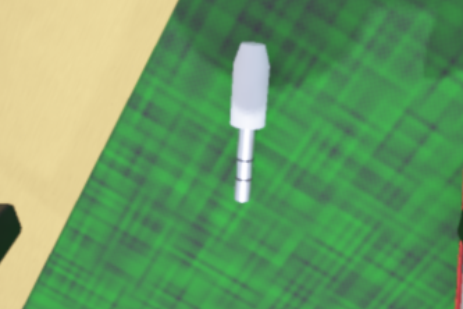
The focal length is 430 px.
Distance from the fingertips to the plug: 5 cm.
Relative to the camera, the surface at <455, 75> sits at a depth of 15 cm.
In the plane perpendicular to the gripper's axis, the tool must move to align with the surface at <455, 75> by 7 cm right and 2 cm up.
